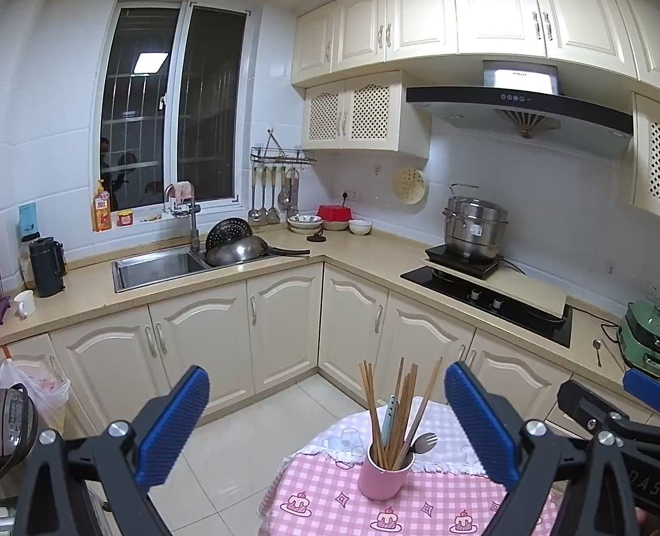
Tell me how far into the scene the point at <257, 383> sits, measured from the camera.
That's 1.41 m.
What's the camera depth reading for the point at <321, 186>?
Depth: 2.05 m.
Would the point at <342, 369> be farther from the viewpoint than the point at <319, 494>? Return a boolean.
True
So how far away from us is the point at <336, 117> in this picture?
Roughly 1.56 m from the viewpoint.
